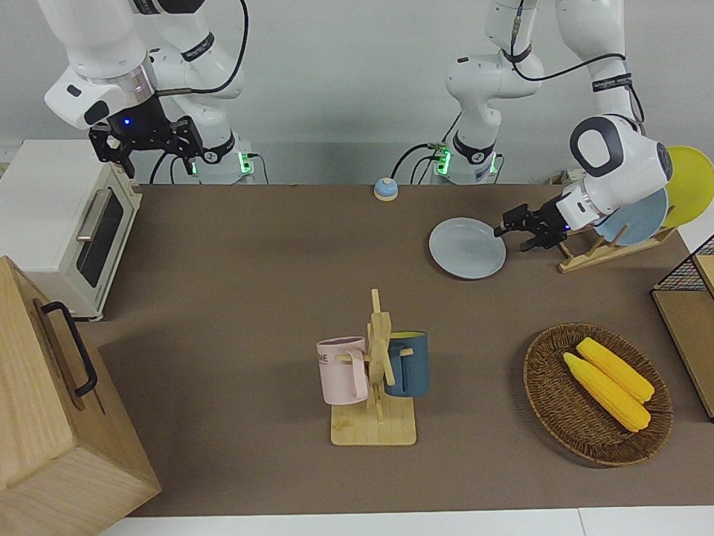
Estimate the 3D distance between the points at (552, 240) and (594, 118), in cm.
28.4
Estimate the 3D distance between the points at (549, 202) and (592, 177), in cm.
10.1
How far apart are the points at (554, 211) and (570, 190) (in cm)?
5.4
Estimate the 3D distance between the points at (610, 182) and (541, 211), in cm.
14.7
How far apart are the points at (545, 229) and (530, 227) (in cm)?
3.7
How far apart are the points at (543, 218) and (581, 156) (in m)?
0.146
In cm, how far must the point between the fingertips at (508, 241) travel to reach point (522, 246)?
4.4
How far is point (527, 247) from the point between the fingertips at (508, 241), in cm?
4.8
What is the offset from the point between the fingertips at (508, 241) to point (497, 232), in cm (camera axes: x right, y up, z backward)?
-3.6, 1.8, 3.7
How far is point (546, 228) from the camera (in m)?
0.986
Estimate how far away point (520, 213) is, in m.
0.961
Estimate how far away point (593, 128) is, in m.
0.834
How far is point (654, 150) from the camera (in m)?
0.788
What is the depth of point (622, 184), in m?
0.825
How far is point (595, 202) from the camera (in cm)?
87.4
